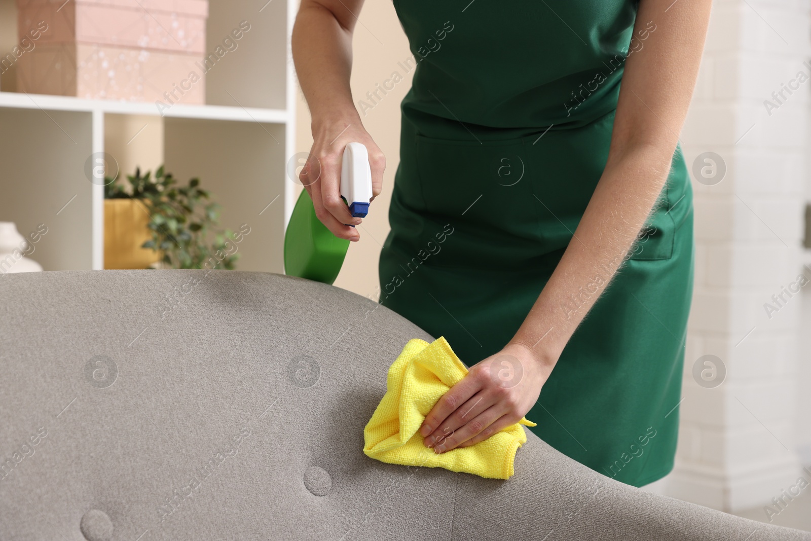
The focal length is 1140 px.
the crumpled yellow rag broader than 1 ft
No.
Identify the one closer to the camera: the green potted plant or the spray bottle. Reply in plain English.
It's the spray bottle.
Give your best guess for how wide the green potted plant is. Reply in plain English.
I'd say 0.7 ft.
What's the distance between the spray bottle located at [316, 235] and the crumpled yellow rag located at [417, 403]? Reply in plain English.
approx 0.8 ft
The gold planter or the crumpled yellow rag, which one's closer? Reply in plain English.
The closer one is the crumpled yellow rag.
